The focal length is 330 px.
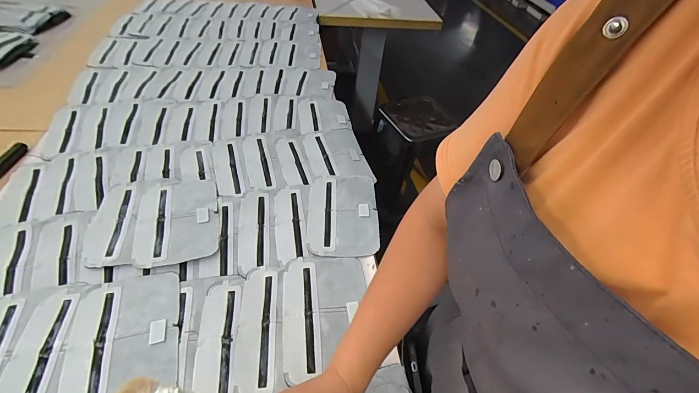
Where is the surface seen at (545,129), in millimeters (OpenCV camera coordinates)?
(119, -41, 203)

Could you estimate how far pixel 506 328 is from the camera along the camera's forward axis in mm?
201

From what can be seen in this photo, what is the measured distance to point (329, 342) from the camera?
1.556 ft

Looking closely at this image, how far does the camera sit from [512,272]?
0.194 meters

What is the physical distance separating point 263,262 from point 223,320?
107 mm

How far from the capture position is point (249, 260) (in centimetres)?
55.0

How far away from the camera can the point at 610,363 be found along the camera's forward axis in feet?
0.493

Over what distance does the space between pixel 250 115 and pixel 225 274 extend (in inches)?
16.36

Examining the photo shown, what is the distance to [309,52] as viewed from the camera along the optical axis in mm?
1042

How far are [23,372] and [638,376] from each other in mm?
597

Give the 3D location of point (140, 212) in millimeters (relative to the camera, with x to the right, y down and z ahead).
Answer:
(-366, 28, 586)

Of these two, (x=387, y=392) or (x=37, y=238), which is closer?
(x=387, y=392)

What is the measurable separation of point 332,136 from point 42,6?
1079mm

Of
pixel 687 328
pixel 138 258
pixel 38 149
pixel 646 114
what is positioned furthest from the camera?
pixel 38 149

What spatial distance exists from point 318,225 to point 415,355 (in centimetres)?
26.6

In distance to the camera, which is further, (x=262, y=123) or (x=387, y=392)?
(x=262, y=123)

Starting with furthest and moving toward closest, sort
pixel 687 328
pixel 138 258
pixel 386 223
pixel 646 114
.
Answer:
pixel 386 223 → pixel 138 258 → pixel 646 114 → pixel 687 328

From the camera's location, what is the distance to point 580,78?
187mm

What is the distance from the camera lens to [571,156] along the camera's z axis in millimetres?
192

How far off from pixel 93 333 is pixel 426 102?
4.355ft

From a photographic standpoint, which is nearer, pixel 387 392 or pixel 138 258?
pixel 387 392

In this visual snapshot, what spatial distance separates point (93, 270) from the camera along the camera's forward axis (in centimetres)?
50.9

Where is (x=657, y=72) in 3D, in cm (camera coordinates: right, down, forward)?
(15.3, -6.2, 16.6)
